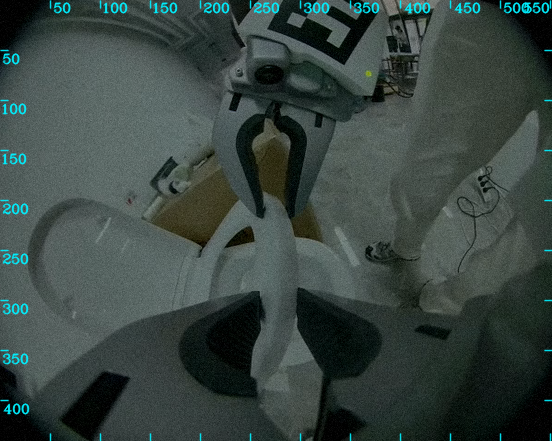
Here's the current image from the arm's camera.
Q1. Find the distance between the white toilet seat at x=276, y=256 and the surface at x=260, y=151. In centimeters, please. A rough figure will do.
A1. 29

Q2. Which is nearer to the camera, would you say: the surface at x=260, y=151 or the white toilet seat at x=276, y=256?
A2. white toilet seat at x=276, y=256

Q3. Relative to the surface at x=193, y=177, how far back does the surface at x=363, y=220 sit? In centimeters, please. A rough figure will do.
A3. 24

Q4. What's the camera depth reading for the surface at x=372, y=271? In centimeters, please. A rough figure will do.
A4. 60

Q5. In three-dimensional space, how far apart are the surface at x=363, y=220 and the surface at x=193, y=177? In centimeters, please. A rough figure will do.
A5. 89

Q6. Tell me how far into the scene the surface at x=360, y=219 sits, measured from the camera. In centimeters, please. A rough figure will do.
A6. 75

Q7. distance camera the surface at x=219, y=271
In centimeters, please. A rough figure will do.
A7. 43

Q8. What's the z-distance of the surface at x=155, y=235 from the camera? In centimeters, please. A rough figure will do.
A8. 39

